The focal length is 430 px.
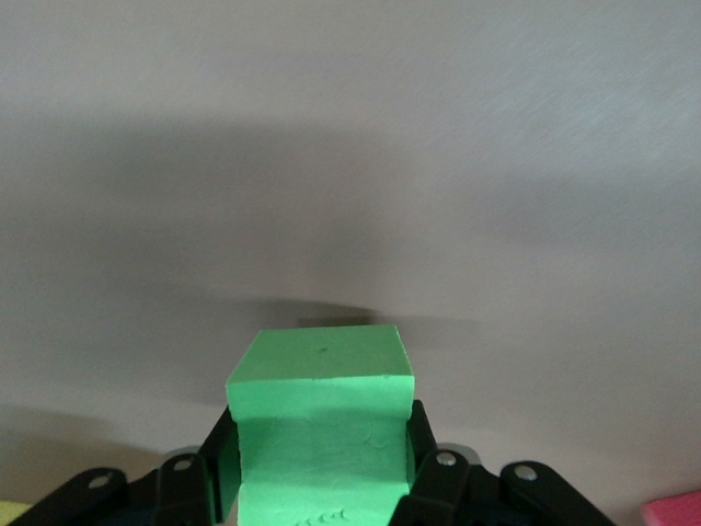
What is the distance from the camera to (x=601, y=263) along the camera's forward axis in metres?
0.20

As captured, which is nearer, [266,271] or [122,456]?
[266,271]

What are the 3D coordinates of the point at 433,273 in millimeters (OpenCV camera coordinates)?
(38, 4, 202)

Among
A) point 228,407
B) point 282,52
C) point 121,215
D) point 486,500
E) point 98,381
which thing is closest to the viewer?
point 486,500

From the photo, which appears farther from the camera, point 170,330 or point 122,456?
point 122,456

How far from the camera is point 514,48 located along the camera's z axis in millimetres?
172

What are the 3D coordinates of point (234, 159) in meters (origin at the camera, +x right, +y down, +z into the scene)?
(-0.053, -0.047, 0.191)

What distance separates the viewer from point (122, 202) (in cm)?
20.0

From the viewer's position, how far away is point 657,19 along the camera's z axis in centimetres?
16.5

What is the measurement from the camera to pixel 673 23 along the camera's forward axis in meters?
0.17

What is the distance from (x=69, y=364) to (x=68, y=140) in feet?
0.39

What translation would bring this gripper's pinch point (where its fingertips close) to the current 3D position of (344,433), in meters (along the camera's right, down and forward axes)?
(0.008, -0.006, -0.030)

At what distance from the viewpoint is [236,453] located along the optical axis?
13.6 cm

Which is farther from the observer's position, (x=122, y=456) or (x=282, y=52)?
(x=122, y=456)

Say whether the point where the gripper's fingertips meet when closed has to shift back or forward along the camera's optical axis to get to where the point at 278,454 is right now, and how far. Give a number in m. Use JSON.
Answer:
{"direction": "back", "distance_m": 0.029}

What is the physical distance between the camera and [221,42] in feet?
0.58

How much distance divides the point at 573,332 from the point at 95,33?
0.26 meters

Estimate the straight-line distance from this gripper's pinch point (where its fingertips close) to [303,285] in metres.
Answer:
0.07

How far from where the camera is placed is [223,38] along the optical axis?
6.98 inches

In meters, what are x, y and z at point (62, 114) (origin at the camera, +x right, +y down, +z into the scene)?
(-0.132, -0.068, 0.190)

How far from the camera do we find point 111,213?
0.662ft

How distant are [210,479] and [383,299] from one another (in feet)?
0.37

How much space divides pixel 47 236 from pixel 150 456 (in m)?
0.14

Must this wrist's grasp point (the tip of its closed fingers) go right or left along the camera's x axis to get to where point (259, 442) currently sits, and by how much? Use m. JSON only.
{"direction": "left", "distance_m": 0.019}

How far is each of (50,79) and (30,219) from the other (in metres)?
0.07

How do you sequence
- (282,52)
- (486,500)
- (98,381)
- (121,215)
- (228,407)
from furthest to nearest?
(98,381), (121,215), (282,52), (228,407), (486,500)

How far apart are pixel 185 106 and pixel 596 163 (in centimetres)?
18.1
